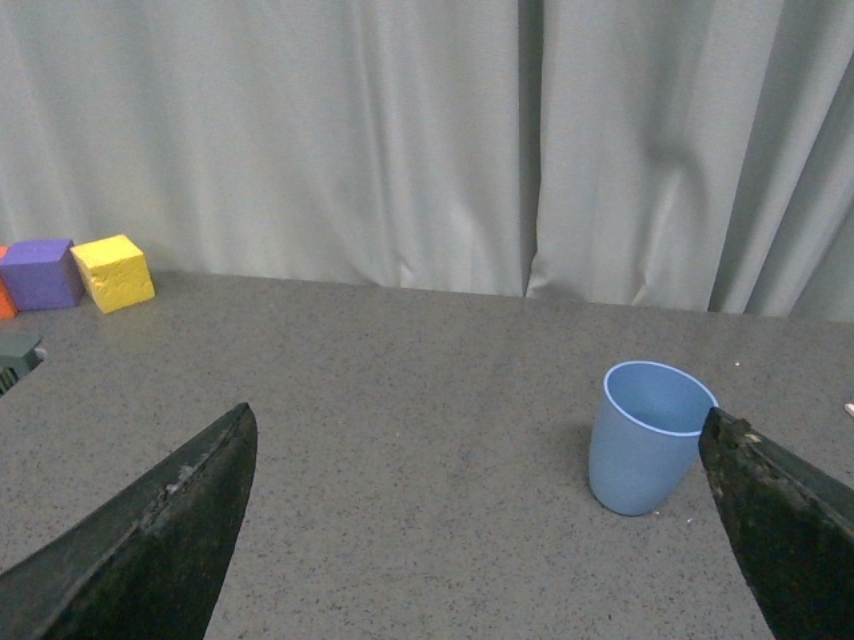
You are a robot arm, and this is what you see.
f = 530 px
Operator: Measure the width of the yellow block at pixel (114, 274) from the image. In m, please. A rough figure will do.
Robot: around 0.07 m
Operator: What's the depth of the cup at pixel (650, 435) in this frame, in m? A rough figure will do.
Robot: around 0.34 m
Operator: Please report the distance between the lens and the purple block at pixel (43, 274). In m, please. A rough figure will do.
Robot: around 0.59 m
